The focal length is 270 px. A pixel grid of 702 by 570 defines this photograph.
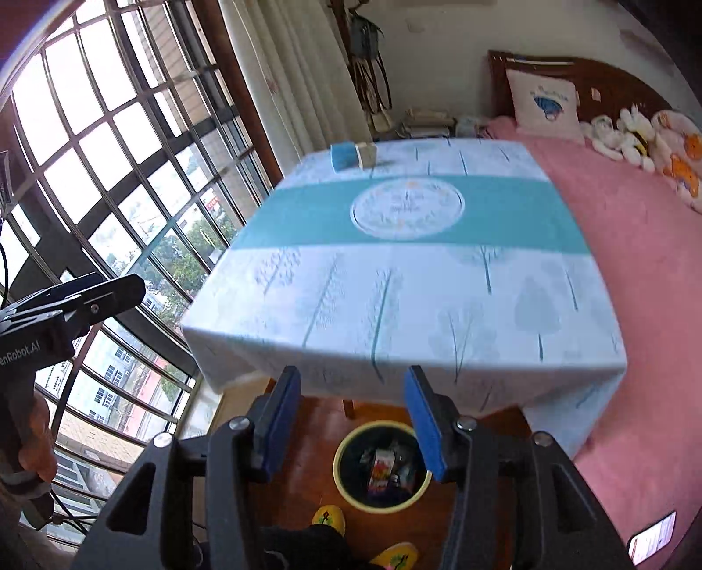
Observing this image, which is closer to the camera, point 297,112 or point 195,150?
point 195,150

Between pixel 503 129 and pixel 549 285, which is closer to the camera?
pixel 549 285

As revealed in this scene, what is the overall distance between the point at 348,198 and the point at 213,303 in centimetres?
32.0

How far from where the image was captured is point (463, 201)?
1.352 ft

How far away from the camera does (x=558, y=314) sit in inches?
9.68

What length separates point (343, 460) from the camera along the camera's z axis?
1.961 ft

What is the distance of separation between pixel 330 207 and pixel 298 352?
304 mm

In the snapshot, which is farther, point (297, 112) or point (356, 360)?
point (297, 112)

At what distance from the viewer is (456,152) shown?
1.786ft

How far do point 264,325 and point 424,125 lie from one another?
1233 mm

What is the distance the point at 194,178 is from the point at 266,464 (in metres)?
0.86

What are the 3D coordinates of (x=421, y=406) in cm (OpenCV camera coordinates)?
(2.6, 3.9, 9.1)

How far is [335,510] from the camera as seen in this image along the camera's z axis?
663 mm

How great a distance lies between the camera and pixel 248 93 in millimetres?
666

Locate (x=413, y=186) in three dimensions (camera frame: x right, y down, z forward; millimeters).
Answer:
(119, -223, 477)

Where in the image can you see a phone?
[653, 537]

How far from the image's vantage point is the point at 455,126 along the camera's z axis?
1016mm

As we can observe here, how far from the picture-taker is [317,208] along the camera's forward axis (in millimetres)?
507
